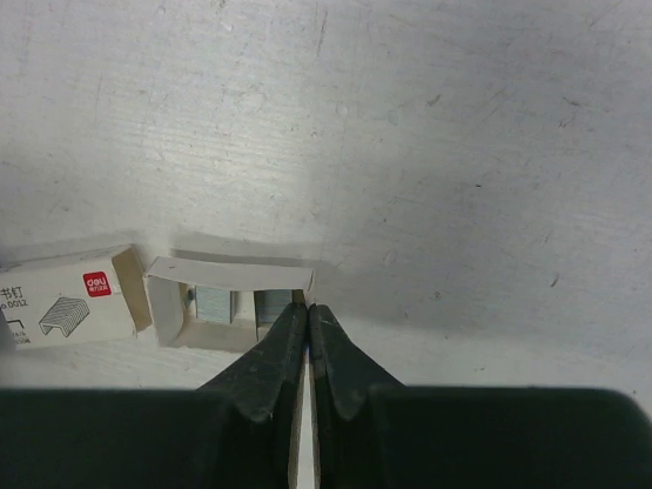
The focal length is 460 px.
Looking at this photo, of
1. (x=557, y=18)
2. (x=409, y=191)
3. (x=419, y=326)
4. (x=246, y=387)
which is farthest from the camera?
(x=419, y=326)

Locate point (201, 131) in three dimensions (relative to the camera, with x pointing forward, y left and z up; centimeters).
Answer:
(14.1, 3.8, 3.4)

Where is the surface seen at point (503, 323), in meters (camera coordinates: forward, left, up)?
(0.160, -0.061, -0.027)

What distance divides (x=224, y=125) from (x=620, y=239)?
0.13 metres

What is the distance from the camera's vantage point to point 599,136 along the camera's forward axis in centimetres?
13.0

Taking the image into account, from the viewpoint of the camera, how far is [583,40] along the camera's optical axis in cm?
12.0

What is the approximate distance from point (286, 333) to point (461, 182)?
0.07 metres

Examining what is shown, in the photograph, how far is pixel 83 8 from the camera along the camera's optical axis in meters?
0.13

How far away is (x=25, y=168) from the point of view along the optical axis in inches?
5.98

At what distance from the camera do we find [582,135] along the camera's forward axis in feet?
0.43

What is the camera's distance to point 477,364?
169 millimetres

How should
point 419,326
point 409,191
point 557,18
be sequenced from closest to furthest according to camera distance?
point 557,18 < point 409,191 < point 419,326

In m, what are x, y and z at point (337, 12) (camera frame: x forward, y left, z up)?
(0.123, -0.003, 0.061)

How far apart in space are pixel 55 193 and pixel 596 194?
17.3 centimetres

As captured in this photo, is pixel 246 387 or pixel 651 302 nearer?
pixel 246 387

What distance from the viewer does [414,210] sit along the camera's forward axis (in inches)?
5.72

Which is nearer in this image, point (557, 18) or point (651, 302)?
point (557, 18)

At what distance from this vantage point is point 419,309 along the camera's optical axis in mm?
161

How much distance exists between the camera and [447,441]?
0.102ft

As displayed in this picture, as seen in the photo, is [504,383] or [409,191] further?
[504,383]

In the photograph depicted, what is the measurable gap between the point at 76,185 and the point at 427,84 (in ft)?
0.38

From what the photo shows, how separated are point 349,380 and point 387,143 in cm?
7.8

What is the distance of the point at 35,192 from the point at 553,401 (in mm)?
171
